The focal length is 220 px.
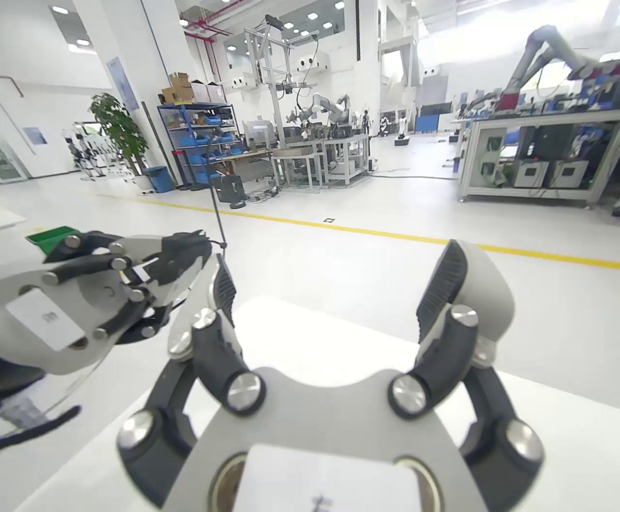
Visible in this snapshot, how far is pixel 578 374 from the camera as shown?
3.001 feet

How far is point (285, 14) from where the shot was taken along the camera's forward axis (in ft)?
17.05

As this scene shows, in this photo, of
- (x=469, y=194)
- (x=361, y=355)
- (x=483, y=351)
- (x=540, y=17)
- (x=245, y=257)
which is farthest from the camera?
(x=540, y=17)

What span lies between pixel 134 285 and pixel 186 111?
4883 mm

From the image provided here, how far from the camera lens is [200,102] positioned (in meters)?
3.77

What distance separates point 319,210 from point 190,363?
114.55 inches

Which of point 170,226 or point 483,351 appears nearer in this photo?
point 483,351

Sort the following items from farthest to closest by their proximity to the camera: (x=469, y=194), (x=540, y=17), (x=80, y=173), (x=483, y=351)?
(x=80, y=173) → (x=540, y=17) → (x=469, y=194) → (x=483, y=351)

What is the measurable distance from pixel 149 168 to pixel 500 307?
548.8 centimetres

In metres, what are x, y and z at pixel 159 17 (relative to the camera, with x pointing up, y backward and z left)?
(3.606, -3.501, 2.746)

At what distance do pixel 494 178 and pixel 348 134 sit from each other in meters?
2.27

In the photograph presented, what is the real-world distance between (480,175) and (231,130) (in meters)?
4.46

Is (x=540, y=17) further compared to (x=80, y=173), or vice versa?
(x=80, y=173)

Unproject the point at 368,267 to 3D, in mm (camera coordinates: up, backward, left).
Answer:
(-223, -1728, -320)

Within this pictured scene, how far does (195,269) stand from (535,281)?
1918 millimetres

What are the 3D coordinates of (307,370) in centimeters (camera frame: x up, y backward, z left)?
(-23.5, -38.6, 3.8)

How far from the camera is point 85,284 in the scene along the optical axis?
0.14 metres

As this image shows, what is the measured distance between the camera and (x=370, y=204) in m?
2.94

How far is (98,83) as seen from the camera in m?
4.97

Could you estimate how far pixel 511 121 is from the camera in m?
2.27

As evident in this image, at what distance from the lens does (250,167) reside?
3.92 m

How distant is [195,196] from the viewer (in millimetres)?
3970

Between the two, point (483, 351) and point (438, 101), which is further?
point (438, 101)
